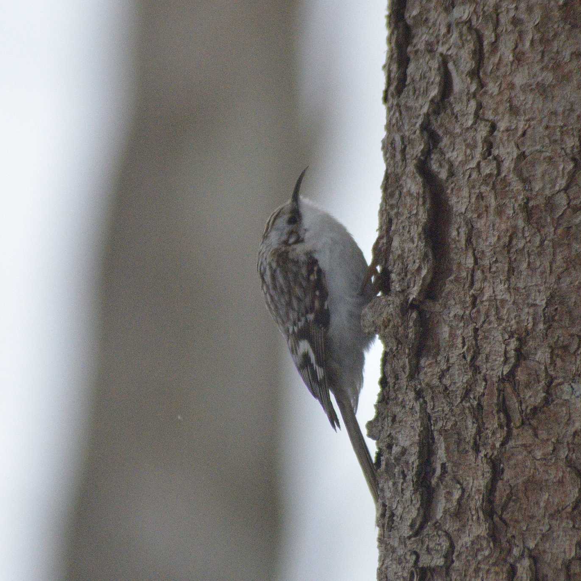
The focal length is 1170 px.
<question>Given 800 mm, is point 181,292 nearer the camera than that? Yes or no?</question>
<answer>yes</answer>
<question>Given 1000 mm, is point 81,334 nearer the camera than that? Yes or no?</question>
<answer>yes</answer>
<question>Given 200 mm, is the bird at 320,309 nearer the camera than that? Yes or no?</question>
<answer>no</answer>
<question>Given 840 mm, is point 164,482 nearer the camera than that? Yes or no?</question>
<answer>yes</answer>
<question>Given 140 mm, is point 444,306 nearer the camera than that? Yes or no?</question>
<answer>no</answer>
